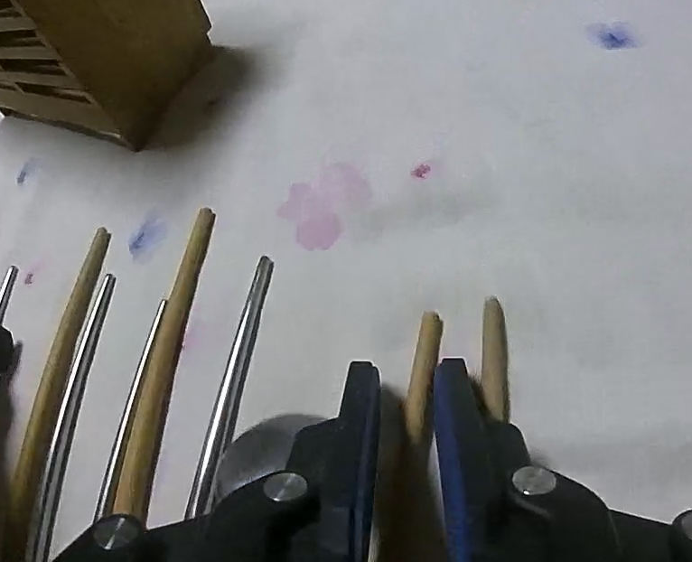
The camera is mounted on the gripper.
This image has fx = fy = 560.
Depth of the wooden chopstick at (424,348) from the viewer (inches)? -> 5.2in
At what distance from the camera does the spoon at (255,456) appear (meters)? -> 0.133m
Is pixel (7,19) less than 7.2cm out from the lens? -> no
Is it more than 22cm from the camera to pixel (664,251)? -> no
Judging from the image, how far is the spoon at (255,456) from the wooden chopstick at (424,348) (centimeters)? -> 5.0cm
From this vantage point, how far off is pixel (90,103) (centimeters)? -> 18.9cm
